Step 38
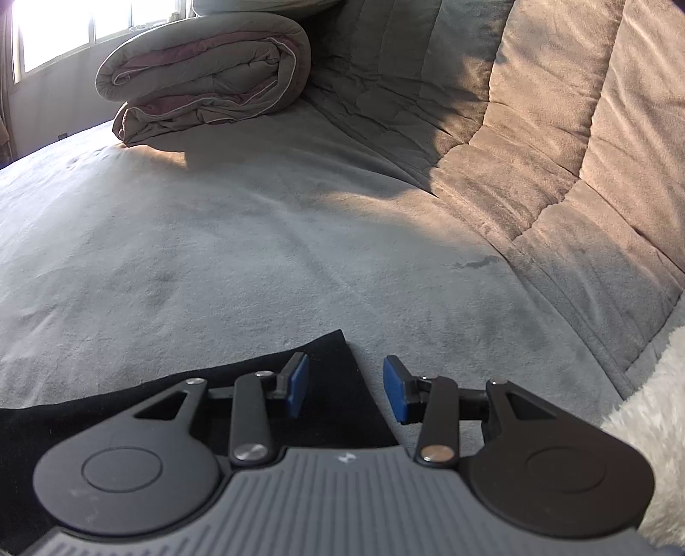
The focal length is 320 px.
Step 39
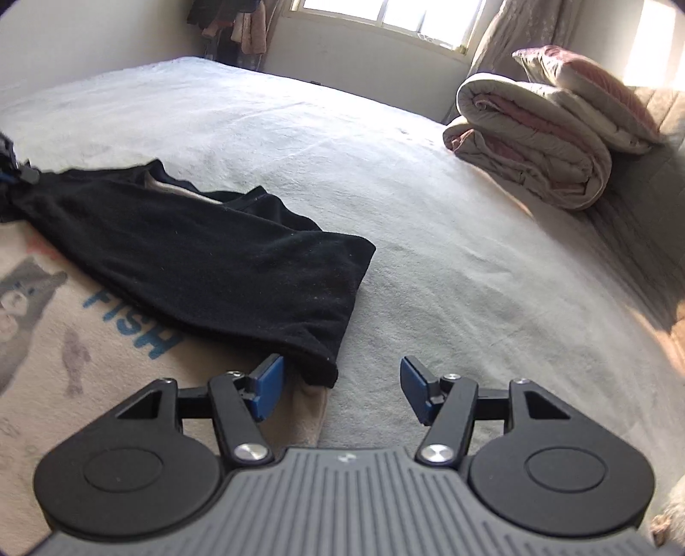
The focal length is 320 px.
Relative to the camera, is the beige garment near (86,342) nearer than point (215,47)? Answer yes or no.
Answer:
yes
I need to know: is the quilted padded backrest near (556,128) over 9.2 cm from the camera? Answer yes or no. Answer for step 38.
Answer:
yes
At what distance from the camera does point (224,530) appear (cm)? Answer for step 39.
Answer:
3.7 cm.
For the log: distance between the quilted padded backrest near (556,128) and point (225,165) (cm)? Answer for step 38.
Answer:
My estimate is 41.6 cm.
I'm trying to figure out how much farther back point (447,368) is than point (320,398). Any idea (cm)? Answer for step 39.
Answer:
It's 5.6 cm farther away.
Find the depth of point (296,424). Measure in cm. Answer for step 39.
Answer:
Roughly 15.4 cm.
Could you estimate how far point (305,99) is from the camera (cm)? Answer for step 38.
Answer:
It's roughly 67.6 cm from the lens.
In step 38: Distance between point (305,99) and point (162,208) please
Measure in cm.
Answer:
Close to 51.4 cm.
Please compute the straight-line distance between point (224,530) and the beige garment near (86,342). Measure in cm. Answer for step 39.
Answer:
Looks like 17.8 cm.
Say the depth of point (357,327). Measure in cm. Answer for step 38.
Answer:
20.4 cm from the camera.
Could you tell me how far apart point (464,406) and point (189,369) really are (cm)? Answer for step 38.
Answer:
It comes to 16.4 cm.
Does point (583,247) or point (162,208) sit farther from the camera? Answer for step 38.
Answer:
Point (162,208) sits farther back.
